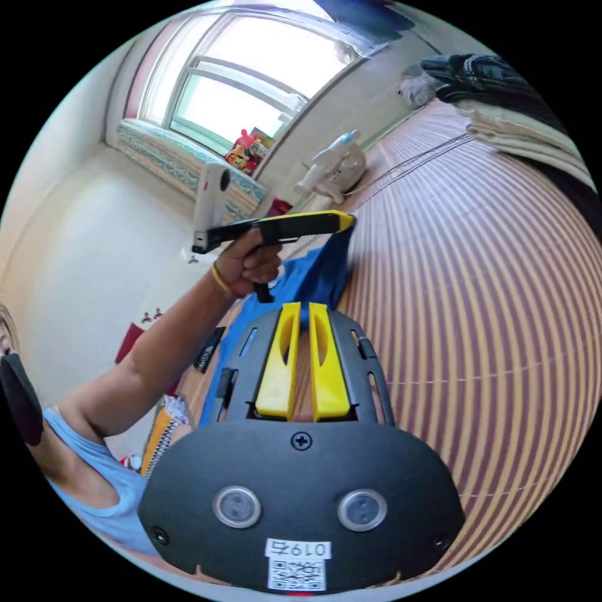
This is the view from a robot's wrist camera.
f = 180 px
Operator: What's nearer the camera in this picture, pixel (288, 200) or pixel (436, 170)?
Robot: Pixel (436, 170)
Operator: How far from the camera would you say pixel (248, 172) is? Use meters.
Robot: ~2.117 metres
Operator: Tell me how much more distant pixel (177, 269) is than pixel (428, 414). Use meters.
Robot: ~1.952 metres
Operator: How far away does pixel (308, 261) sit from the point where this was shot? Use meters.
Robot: ~0.599 metres
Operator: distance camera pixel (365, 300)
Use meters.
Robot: ~0.317 metres
